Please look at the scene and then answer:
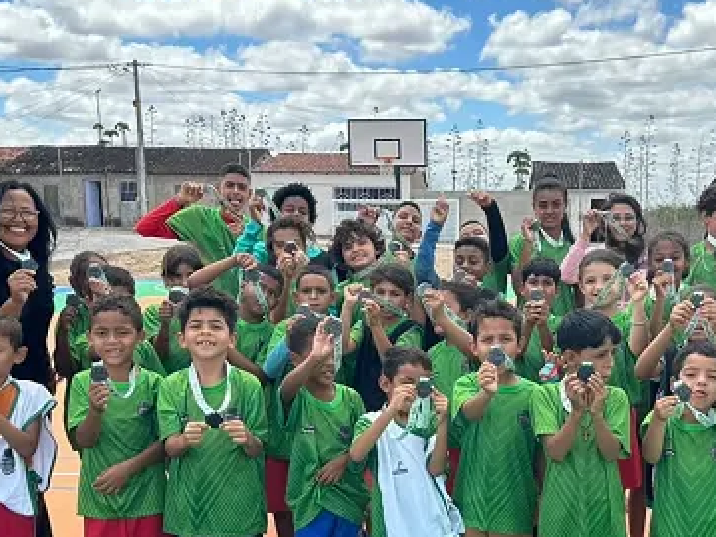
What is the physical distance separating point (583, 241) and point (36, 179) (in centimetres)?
4619

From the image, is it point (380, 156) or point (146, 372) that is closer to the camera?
point (146, 372)

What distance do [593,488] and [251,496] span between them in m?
1.46

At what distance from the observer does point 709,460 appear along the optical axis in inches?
123

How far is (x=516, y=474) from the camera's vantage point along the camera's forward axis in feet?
11.1

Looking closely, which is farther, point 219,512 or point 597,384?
point 219,512

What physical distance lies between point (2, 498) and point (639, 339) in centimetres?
296

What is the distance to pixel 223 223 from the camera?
5636 millimetres

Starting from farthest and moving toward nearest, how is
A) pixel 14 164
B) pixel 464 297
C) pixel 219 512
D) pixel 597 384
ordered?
pixel 14 164 → pixel 464 297 → pixel 219 512 → pixel 597 384

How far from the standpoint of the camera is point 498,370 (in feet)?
10.5

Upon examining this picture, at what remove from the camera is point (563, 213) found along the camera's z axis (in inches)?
214

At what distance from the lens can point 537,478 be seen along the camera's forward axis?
138 inches

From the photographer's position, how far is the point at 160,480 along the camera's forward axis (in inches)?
148

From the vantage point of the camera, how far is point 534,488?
3442mm

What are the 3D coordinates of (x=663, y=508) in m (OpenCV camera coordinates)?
(1.21, 0.96, 3.16)

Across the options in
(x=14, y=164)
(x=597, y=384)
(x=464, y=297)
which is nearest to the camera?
(x=597, y=384)

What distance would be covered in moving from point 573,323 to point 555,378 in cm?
27

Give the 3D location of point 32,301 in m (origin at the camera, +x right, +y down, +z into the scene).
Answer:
(-1.68, 0.17, 4.59)

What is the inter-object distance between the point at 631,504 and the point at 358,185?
36.7 m

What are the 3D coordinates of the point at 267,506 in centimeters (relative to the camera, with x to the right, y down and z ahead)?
(-41, 112, 396)

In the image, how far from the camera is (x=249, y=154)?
5227 centimetres

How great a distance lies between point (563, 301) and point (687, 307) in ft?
5.64

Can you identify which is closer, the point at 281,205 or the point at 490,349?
the point at 490,349
